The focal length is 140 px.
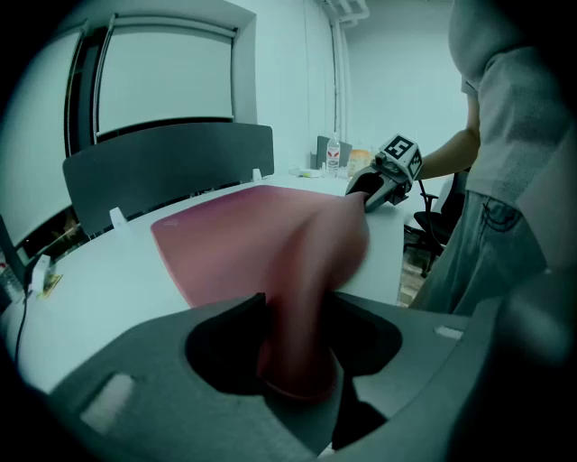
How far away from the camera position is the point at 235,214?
0.267 meters

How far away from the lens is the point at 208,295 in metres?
0.109

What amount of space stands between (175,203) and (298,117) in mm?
901

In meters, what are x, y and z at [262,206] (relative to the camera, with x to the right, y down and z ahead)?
(-0.060, -0.052, 0.303)

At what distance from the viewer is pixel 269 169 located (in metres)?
0.635

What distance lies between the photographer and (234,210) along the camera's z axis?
286mm

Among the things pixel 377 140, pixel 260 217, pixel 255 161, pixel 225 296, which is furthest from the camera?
pixel 377 140

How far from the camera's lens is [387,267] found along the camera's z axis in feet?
0.466

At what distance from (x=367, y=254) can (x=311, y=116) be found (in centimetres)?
114.8

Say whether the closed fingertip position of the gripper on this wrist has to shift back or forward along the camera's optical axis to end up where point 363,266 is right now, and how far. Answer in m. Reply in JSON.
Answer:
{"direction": "forward", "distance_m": 0.037}

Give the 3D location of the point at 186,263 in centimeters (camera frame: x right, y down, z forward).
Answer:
(-12.8, 4.3, 14.4)

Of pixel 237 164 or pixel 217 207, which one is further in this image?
pixel 237 164

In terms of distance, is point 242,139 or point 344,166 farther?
point 344,166

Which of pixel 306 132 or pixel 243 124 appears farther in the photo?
pixel 306 132

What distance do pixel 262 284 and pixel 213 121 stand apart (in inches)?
34.28

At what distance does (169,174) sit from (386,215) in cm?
61.7

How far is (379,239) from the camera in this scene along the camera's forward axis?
0.631 ft

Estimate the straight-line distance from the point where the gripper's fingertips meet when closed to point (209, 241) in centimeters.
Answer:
15.0

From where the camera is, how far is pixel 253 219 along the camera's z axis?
0.792 feet

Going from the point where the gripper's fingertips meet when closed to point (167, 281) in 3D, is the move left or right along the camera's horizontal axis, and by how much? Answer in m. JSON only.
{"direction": "left", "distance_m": 0.154}

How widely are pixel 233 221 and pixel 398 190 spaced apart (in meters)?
0.365

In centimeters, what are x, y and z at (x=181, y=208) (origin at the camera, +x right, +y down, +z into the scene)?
(-31.0, -5.8, 33.2)

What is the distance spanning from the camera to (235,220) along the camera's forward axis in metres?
0.242

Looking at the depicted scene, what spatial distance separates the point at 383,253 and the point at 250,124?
24.48 inches

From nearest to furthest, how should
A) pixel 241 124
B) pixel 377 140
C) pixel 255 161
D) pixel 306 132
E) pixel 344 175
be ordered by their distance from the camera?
pixel 241 124, pixel 255 161, pixel 344 175, pixel 306 132, pixel 377 140

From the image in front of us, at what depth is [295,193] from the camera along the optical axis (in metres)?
0.391

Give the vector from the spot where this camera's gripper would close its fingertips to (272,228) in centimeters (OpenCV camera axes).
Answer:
(-3.3, -5.4, 10.0)
